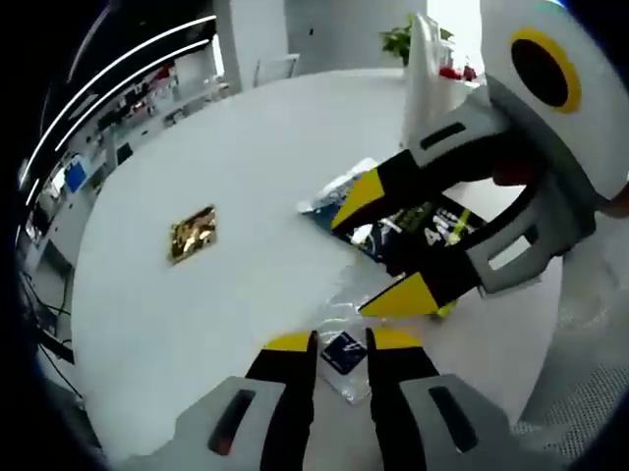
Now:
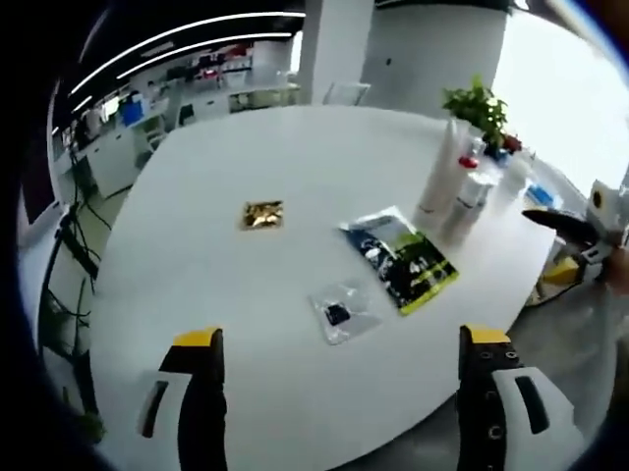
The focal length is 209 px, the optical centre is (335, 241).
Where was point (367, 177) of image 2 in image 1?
[319, 135]
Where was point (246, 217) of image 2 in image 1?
[174, 245]
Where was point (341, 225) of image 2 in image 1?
[300, 207]
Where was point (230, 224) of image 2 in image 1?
[158, 261]
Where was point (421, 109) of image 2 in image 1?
[358, 66]
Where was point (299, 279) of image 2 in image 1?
[260, 318]
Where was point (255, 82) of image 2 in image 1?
[184, 97]
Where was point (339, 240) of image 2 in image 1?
[305, 230]
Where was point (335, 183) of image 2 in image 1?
[280, 155]
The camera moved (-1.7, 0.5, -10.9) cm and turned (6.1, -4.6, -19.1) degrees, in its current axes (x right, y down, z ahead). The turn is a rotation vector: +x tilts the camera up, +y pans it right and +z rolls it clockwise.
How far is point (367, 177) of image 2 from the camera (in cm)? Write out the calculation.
In image 1: (319, 135)
Lens distortion: too large to triangulate
Estimated depth ≈ 42.4 cm
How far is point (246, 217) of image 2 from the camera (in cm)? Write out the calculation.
In image 1: (174, 245)
Lens distortion: too large to triangulate
Estimated depth ≈ 30.4 cm
